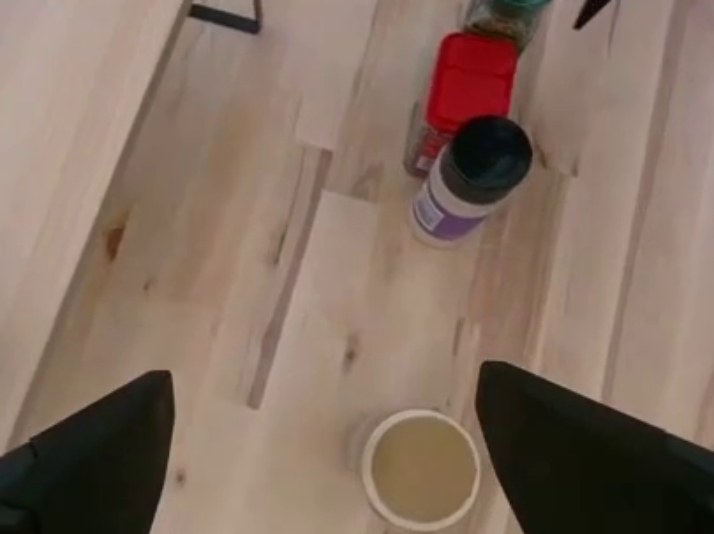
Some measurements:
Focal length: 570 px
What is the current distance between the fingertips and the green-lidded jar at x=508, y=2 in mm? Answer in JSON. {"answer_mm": 319}
